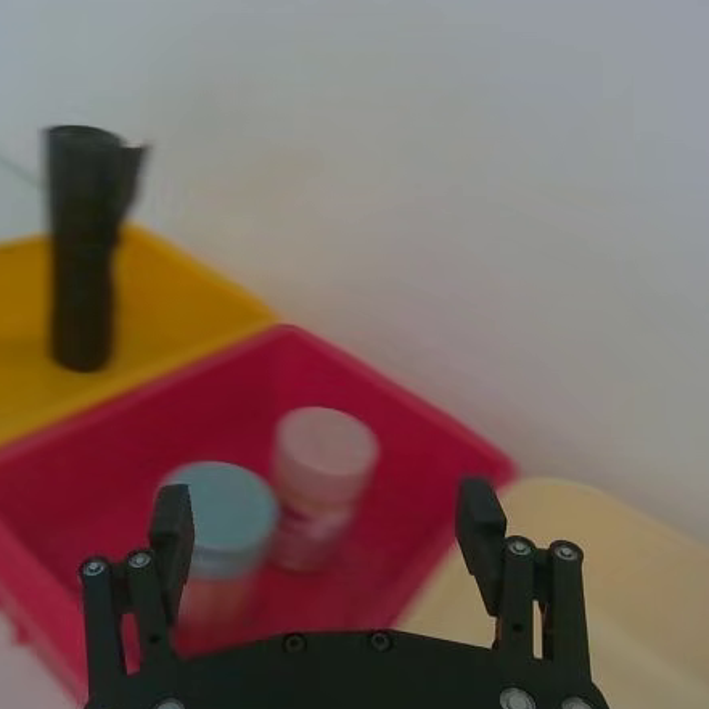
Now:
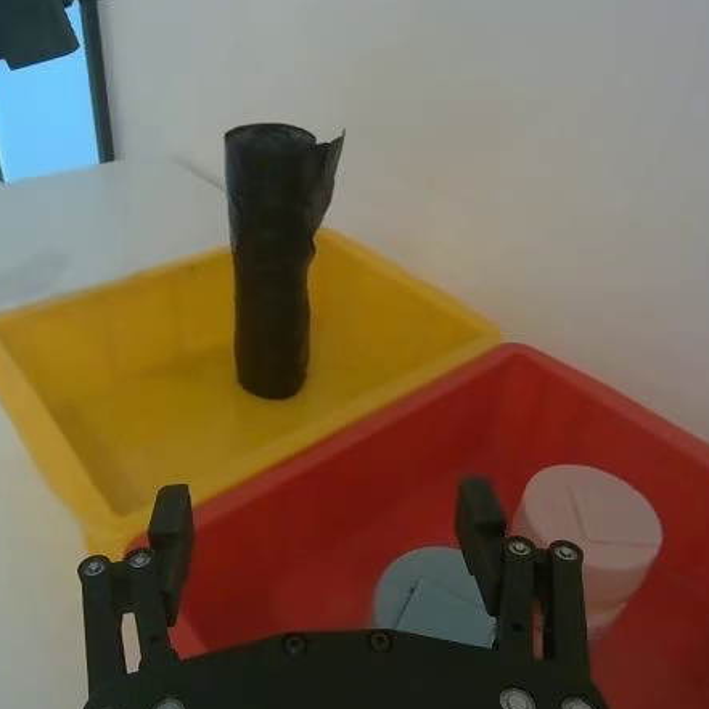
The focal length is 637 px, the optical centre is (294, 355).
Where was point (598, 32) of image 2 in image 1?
[349, 87]
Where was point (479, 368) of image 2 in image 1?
[255, 341]
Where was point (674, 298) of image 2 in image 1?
[402, 292]
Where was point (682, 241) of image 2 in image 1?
[406, 250]
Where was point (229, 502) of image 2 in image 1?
[42, 436]
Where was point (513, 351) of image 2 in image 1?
[287, 330]
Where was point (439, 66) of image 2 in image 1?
[233, 95]
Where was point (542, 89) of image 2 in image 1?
[311, 124]
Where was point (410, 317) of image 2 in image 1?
[204, 302]
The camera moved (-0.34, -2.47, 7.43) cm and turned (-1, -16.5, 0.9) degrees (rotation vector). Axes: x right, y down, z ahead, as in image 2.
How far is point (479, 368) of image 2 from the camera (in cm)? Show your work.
In image 1: (255, 341)
Lens distortion: small
Corrected for the turn = (255, 341) rotated by (1, 16.5, -0.9) degrees = (441, 328)
Disparity in y = 328 - 368 = -40 px
Pixels from centre = 328 - 355 = -27 px
Depth = (focal length * move down - pixels from centre * move ahead) / disparity = (637 * (-2.47) - (-27) * 7.43) / (-40) = (-1573.39 - (-200.61)) / (-40) = -1372.78 / (-40) = 34.3 cm
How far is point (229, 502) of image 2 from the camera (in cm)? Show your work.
In image 1: (42, 436)
Lens distortion: small
Corrected for the turn = (42, 436) rotated by (1, 16.5, -0.9) degrees = (239, 422)
Disparity in y = 422 - 502 = -80 px
Pixels from centre = 422 - 355 = 67 px
Depth = (focal length * move down - pixels from centre * move ahead) / disparity = (637 * (-2.47) - 67 * 7.43) / (-80) = (-1573.39 - 497.81) / (-80) = -2071.2 / (-80) = 25.9 cm
